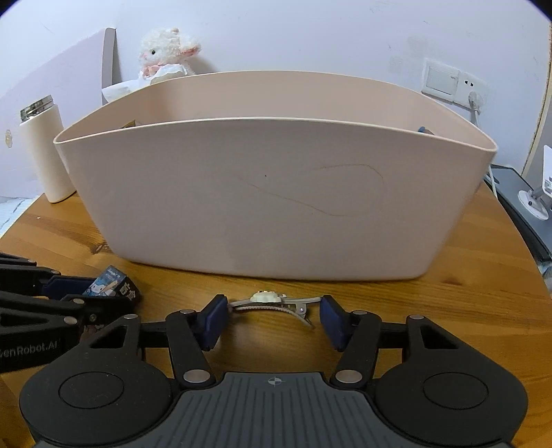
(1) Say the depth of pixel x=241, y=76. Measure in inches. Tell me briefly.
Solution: Along the camera's viewing axis, pixel x=241, y=76 is 9.6 inches out.
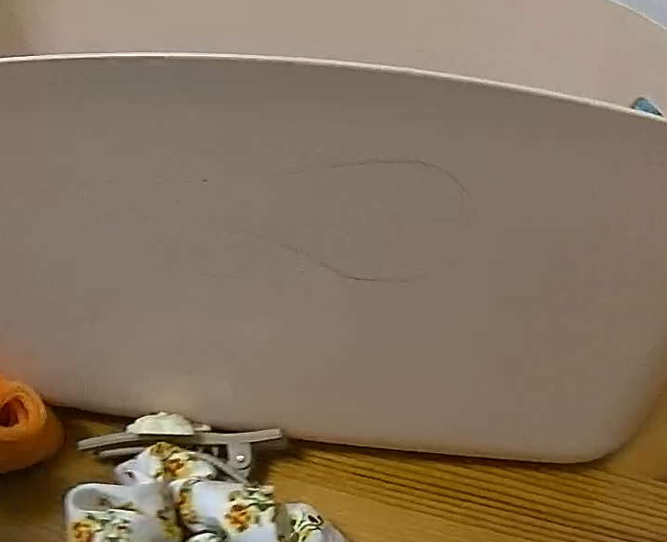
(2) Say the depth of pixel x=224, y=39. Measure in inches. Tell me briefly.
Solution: Along the camera's viewing axis, pixel x=224, y=39 is 12.4 inches out.
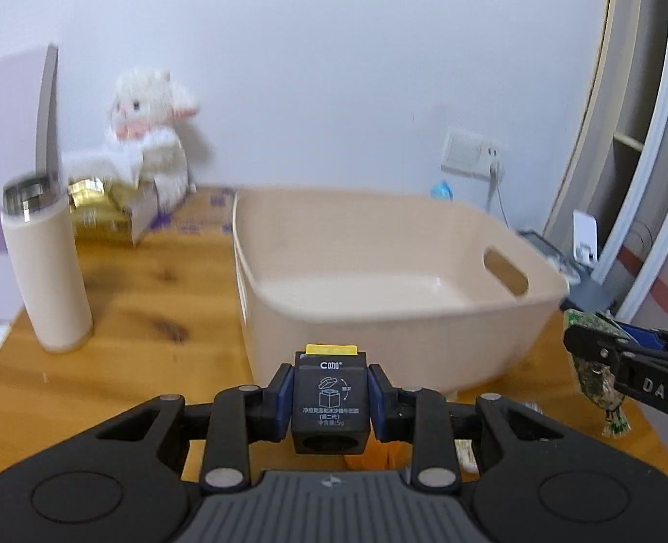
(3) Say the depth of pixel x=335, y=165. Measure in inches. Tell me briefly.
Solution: Along the camera's viewing axis, pixel x=335, y=165 is 26.8 inches out.
